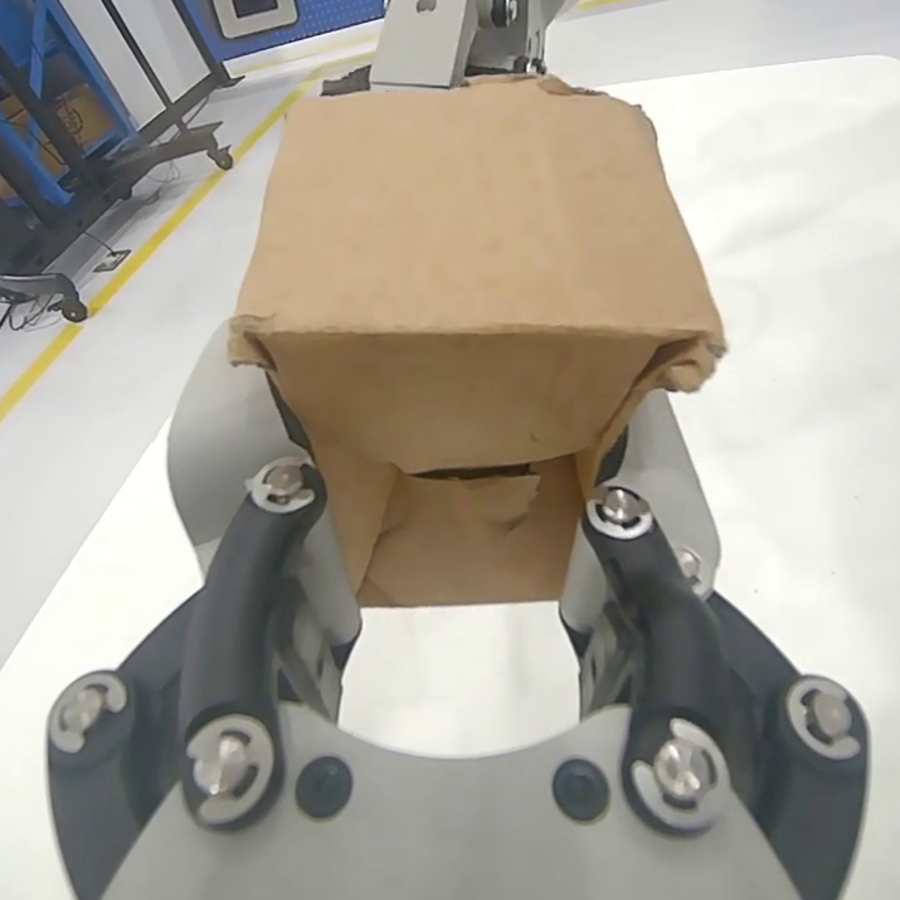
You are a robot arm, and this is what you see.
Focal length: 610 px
1. Give the true size of the carton along its longest axis. (in inches) Just the number.
4.0
2. Need the farther of the carton and the bench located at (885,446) from the camera.
bench
3. How wide is the carton from the gripper's point of view? (in inches) Just the number.
2.4
